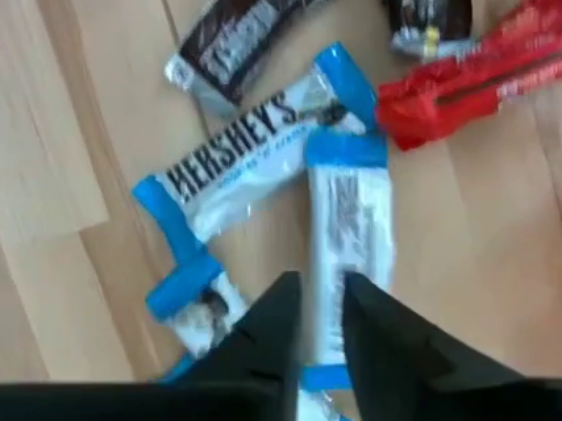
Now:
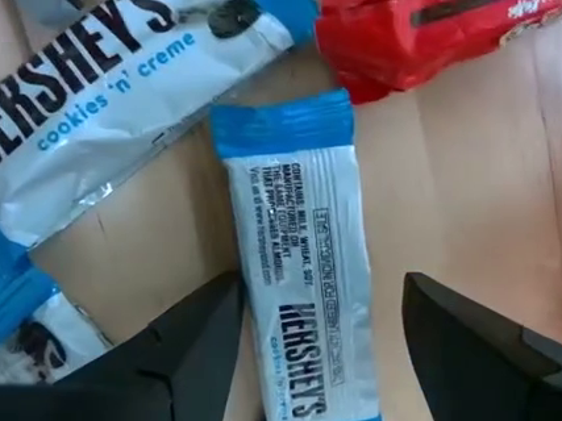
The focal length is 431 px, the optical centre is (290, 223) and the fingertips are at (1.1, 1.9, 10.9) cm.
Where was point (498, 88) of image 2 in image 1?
[508, 133]
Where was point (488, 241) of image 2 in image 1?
[510, 243]
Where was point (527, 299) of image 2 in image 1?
[541, 287]
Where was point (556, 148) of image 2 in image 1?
[557, 174]
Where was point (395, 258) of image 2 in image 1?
[439, 255]
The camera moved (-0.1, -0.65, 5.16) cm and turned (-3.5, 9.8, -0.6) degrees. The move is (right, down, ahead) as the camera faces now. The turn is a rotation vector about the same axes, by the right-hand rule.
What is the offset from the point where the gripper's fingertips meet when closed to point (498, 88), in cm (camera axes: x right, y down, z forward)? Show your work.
Same point in image 1: (508, 133)
Lens distortion: small
With the camera's turn undone = (508, 133) rotated by (3.5, -9.8, 0.6) degrees = (425, 114)
Disparity in x = 425 - 498 = -73 px
Pixels from centre = 425 - 290 = 135 px
Depth = (focal length * move right - pixels from centre * move ahead) / disparity = (431 * (-0.1) - 135 * 5.16) / (-73) = (-43.1 - 696.6) / (-73) = -739.7 / (-73) = 10.1 cm
Right of the camera = (x - centre x) * depth / focal length = (498 - 290) * 10.1 / 431 = 4.9 cm
Down from the camera = (y - centre y) * depth / focal length = (88 - 223) * 10.1 / 431 = -3.2 cm
Offset = (right, down, depth) - fingertips = (4.9, -3.2, 10.1) - (1.1, 1.9, 10.9) = (3.8, -5.1, -0.8) cm
Would the fingertips close on that exact spot? no
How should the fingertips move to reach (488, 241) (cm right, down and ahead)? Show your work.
Same point in image 1: (510, 243)
Lens distortion: small
With the camera's turn undone = (510, 243) rotated by (3.5, -9.8, 0.6) degrees = (424, 218)
Disparity in x = 424 - 488 = -64 px
Pixels from centre = 424 - 290 = 134 px
Depth = (focal length * move right - pixels from centre * move ahead) / disparity = (431 * (-0.1) - 134 * 5.16) / (-64) = (-43.1 - 691.44) / (-64) = -734.54 / (-64) = 11.5 cm
Right of the camera = (x - centre x) * depth / focal length = (488 - 290) * 11.5 / 431 = 5.3 cm
Down from the camera = (y - centre y) * depth / focal length = (241 - 223) * 11.5 / 431 = 0.5 cm
Offset = (right, down, depth) - fingertips = (5.3, 0.5, 11.5) - (1.1, 1.9, 10.9) = (4.2, -1.4, 0.6) cm
Would the fingertips close on that exact spot? maybe
